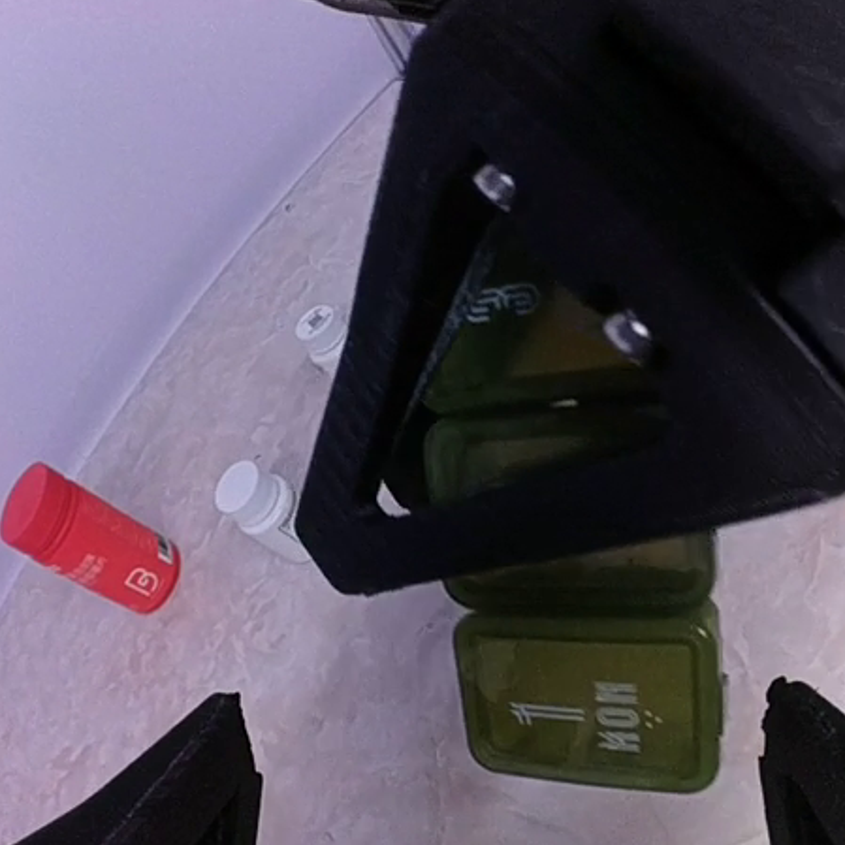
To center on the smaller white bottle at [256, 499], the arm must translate left.
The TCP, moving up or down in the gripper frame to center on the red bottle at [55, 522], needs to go 10.1 cm down.
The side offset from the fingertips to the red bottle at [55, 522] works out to 23.7 cm left.
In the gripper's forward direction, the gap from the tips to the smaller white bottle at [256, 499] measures 18.4 cm.
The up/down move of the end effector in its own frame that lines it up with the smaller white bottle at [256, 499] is 8.4 cm down.
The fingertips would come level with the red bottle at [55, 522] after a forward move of 17.7 cm.
